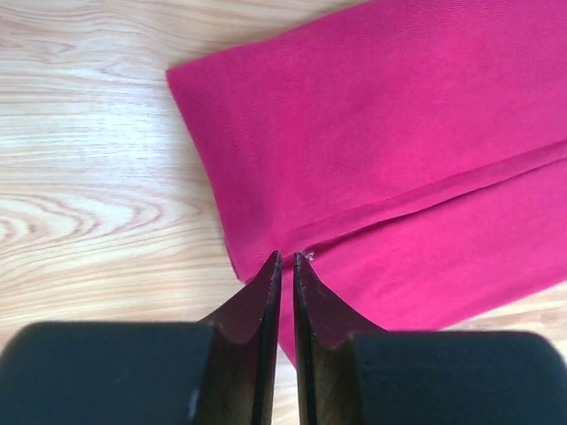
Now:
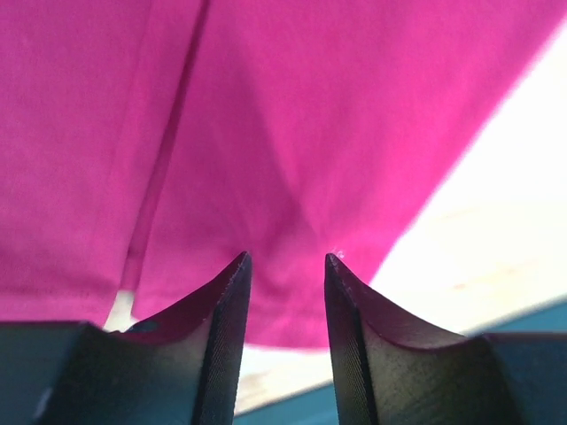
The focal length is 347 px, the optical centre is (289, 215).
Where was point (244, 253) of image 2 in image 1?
on the gripper
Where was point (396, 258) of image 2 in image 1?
out of view
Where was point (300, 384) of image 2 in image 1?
out of view
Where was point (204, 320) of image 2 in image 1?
on the gripper
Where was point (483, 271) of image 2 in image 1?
out of view
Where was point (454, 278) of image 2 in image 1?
out of view
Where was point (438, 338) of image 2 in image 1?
on the gripper
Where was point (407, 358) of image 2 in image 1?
on the gripper
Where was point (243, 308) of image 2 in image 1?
on the gripper
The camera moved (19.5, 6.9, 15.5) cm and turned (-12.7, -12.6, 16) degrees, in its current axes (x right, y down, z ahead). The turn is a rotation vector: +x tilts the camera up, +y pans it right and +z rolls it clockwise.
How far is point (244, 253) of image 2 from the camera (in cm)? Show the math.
Same point in image 1: it moves with the camera, so can't triangulate
Estimated depth ~ 14.4 cm
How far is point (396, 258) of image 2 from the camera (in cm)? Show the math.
Same point in image 1: out of view, so can't triangulate
Estimated depth ~ 18.2 cm
